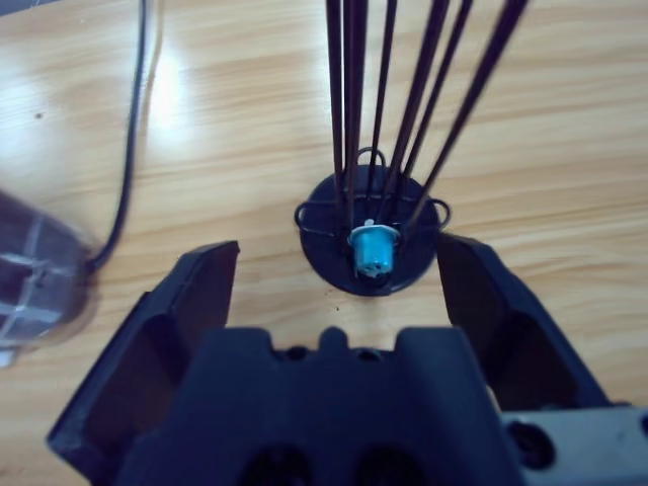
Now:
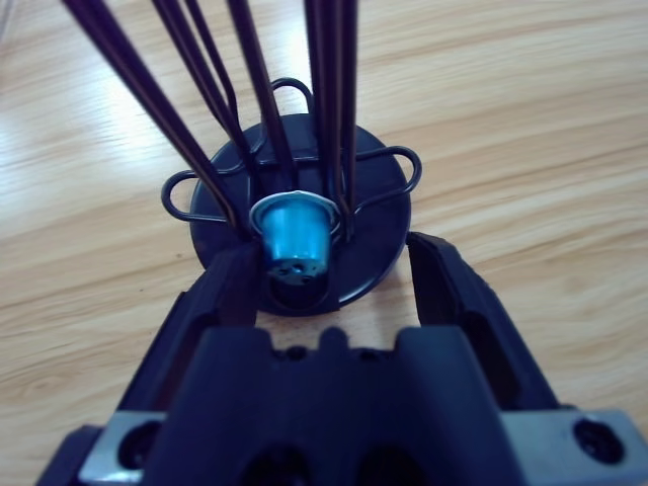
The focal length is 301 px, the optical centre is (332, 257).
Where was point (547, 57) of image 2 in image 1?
[547, 136]
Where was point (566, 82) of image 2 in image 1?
[558, 157]
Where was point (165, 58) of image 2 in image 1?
[280, 110]
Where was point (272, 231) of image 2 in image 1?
[362, 245]
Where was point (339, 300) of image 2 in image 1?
[391, 289]
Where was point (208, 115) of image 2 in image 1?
[310, 157]
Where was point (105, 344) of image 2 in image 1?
[246, 299]
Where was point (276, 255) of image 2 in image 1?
[364, 260]
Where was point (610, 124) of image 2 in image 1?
[583, 190]
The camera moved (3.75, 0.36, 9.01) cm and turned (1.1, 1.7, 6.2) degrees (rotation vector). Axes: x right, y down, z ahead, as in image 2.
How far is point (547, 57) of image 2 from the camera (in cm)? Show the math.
Same point in image 1: (547, 136)
Lens distortion: small
Corrected for the turn = (547, 136) rotated by (-1.1, -1.7, -6.2) degrees = (519, 124)
Disparity in y = 124 - 57 = 67 px
Pixels from centre = 124 - 257 = -133 px
Depth = (focal length * move down - pixels from centre * move ahead) / disparity = (301 * 0.36 - (-133) * 9.01) / 67 = (108.36 - (-1198.33)) / 67 = 1306.69 / 67 = 19.5 cm
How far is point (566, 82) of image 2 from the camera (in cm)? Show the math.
Same point in image 1: (558, 157)
Lens distortion: small
Corrected for the turn = (558, 157) rotated by (-1.1, -1.7, -6.2) degrees = (532, 143)
Disparity in y = 143 - 82 = 61 px
Pixels from centre = 143 - 257 = -114 px
Depth = (focal length * move down - pixels from centre * move ahead) / disparity = (301 * 0.36 - (-114) * 9.01) / 61 = (108.36 - (-1027.14)) / 61 = 1135.5 / 61 = 18.6 cm
